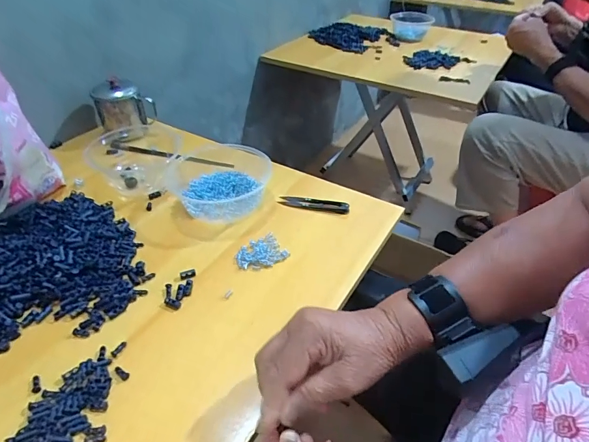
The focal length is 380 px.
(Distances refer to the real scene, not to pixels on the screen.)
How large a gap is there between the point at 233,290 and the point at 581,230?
0.34 m

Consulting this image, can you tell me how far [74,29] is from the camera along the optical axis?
2.127ft

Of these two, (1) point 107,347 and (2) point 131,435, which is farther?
(1) point 107,347

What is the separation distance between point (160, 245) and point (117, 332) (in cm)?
12.9

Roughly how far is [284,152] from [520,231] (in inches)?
46.45

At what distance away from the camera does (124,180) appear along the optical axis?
0.58m

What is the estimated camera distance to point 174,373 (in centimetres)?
36.5

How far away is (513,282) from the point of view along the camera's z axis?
315 millimetres

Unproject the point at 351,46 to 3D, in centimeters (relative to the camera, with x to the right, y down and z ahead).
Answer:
(17.3, -52.8, 115.7)

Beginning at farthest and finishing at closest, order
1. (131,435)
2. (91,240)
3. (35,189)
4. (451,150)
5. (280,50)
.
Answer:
1. (451,150)
2. (280,50)
3. (35,189)
4. (91,240)
5. (131,435)

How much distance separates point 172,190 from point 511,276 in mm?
454

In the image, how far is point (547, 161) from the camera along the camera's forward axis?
0.80 metres

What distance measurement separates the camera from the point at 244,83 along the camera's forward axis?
1.04 m

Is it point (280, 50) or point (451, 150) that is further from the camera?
point (451, 150)

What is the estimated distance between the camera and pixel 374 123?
1.33 metres

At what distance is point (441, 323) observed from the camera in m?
0.31

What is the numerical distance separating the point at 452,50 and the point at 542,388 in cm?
114.0

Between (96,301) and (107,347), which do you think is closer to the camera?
(107,347)

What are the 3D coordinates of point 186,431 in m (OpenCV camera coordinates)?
(-0.091, 0.178, 0.323)

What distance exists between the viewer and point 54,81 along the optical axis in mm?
638

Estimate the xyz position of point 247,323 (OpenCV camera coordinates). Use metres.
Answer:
(-0.050, 0.111, 0.414)

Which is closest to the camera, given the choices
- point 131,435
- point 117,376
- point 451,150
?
point 131,435

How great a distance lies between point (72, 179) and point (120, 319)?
300 mm
